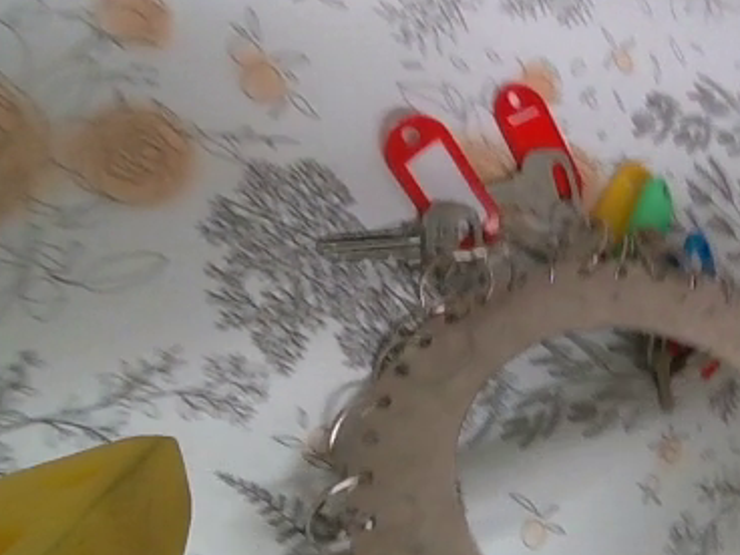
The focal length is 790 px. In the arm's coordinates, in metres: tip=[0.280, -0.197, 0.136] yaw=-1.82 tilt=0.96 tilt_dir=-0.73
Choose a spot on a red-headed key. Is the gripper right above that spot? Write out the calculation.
Red-headed key: at (423, 153)
Going straight down, the gripper lands at: (199, 474)
Error right in the image ≈ 0.059 m
Error up in the image ≈ 0.096 m
Image right, in the arm's axes = (cos(yaw), sin(yaw)) = (cos(-1.82), sin(-1.82)) = (-0.247, -0.969)
Image up, in the arm's axes = (-sin(yaw), cos(yaw)) = (0.969, -0.247)
Move = error right × image right + error up × image up = 0.059 × (-0.247, -0.969) + 0.096 × (0.969, -0.247) = (0.078, -0.081) m
Target = tip + move = (0.280, -0.197) + (0.078, -0.081) = (0.358, -0.278) m
Length of the move = √(0.078² + (-0.081)²) = 0.112 m
Lined up (within 0.02 m)? 0.112 ≥ 0.02, so no
